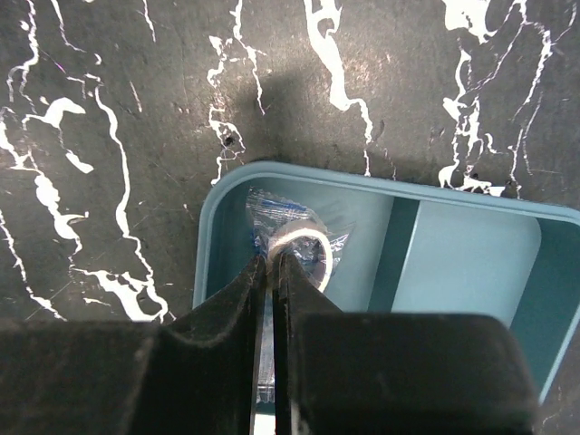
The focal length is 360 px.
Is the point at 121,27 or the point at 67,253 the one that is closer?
the point at 121,27

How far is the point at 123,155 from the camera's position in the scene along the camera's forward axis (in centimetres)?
14.4

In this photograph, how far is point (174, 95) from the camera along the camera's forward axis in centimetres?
13.9

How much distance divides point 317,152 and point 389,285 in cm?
6.3

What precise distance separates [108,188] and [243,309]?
0.10 metres

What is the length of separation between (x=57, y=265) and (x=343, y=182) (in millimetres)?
130

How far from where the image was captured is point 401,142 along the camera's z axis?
5.85 inches

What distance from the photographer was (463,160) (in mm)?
152

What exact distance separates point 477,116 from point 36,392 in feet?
0.54

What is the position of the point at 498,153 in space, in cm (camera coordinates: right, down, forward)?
(9.0, -2.9, 15.2)

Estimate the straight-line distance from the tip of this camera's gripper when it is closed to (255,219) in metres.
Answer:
0.02

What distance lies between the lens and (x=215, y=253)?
0.14 metres

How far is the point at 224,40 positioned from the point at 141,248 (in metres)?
0.09

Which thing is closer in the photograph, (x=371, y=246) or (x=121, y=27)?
(x=121, y=27)

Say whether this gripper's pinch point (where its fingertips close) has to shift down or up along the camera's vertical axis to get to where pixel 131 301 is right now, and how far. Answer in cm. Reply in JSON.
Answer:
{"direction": "down", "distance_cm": 2.0}

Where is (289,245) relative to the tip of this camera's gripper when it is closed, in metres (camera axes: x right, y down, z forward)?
(0.008, -0.006, 0.011)

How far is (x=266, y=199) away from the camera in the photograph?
153 mm

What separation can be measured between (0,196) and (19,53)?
58 mm

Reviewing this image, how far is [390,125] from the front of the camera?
146 mm

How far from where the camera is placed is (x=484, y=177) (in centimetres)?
15.5

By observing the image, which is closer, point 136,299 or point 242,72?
point 242,72

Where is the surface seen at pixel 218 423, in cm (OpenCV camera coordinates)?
(-1.3, 3.6, 6.3)

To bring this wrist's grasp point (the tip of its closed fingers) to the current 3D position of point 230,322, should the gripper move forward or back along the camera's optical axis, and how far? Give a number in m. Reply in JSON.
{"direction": "back", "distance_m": 0.073}

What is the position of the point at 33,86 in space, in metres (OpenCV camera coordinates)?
(-0.099, -0.051, 0.135)

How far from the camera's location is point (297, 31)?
0.442ft
